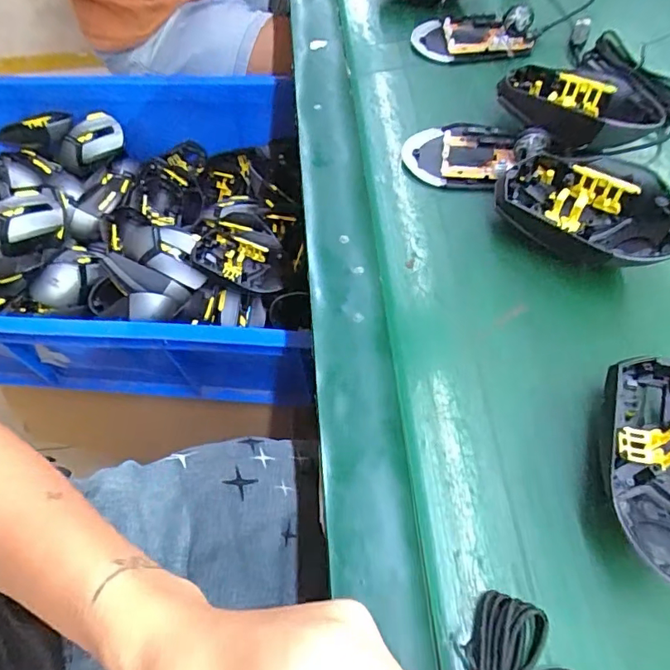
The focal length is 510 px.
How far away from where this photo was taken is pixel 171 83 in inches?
30.12

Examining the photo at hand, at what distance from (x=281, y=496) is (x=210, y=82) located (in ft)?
2.064

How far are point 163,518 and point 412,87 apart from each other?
41.8 centimetres

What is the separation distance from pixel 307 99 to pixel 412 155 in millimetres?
122

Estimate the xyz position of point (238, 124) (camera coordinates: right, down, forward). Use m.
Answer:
(-0.152, -0.330, 0.789)

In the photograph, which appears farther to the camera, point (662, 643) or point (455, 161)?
point (455, 161)

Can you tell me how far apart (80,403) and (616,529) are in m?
0.658

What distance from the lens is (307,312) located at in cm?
56.6

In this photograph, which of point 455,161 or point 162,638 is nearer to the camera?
point 162,638

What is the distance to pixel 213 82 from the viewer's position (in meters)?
0.749

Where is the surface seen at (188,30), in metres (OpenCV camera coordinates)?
(-0.234, -0.486, 0.798)

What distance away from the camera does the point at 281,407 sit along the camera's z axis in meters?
0.679

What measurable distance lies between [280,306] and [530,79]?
1.046 feet

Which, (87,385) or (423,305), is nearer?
(423,305)

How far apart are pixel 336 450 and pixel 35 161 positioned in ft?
2.434

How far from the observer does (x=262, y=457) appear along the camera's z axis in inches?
16.81

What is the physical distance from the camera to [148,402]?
2.306 feet

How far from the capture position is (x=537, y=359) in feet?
1.072

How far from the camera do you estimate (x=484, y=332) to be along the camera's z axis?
34.2cm

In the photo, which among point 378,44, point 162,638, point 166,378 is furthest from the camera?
point 166,378

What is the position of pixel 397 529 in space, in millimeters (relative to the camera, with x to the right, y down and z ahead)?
(34, 106, 279)

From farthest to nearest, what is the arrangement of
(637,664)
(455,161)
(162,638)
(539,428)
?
(455,161) → (539,428) → (637,664) → (162,638)

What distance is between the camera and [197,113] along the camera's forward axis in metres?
0.788
